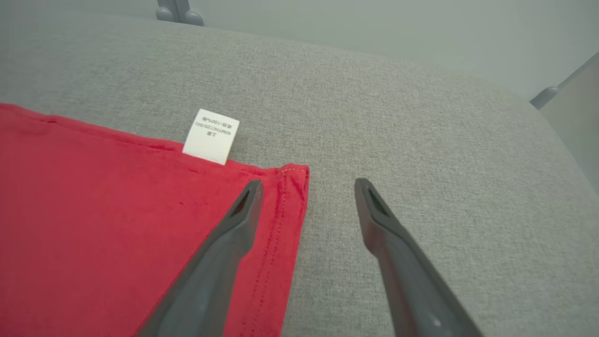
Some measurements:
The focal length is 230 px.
Question: I need the width of the white care label.
Answer: 2.6 cm

Question: depth from camera for the white care label
Answer: 14.3 cm

